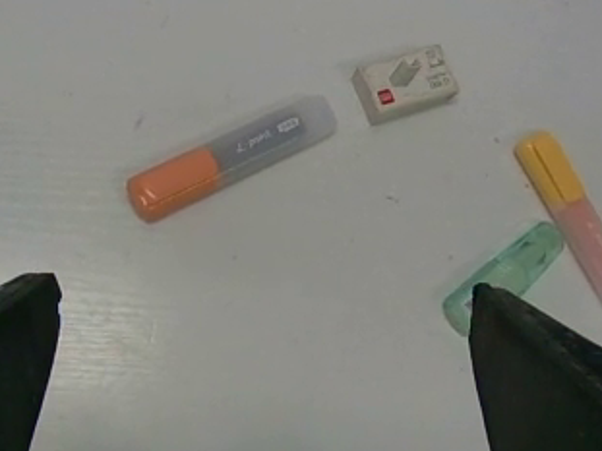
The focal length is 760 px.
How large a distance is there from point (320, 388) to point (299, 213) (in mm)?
91

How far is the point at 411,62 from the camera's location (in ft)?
1.406

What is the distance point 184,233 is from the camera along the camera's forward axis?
38.9cm

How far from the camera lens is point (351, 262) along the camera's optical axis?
0.407 meters

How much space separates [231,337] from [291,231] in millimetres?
64

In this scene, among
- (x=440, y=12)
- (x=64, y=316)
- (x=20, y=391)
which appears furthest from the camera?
(x=440, y=12)

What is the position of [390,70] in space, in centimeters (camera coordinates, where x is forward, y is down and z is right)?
(42.4, -8.7, 5.0)

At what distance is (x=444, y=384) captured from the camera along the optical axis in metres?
0.403

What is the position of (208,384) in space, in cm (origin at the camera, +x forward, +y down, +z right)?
(37.4, 7.8, -4.6)

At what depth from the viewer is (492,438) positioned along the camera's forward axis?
134mm

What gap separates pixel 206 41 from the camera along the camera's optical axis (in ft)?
1.369

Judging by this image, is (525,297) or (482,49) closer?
(525,297)

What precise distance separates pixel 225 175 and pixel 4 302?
26.6 cm

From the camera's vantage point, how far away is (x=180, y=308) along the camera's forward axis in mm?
380

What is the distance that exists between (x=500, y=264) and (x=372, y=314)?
0.251 feet

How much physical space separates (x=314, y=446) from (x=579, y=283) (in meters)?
0.180

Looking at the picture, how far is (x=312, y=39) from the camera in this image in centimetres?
43.3

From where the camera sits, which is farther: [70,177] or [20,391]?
[70,177]

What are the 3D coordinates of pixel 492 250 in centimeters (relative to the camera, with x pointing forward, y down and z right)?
(42.9, 1.4, 10.7)

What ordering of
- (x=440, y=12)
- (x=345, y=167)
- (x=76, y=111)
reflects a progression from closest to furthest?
(x=76, y=111) → (x=345, y=167) → (x=440, y=12)

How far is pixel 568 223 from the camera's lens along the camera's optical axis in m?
0.435

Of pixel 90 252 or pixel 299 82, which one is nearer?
pixel 90 252

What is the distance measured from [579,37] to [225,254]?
0.268 meters
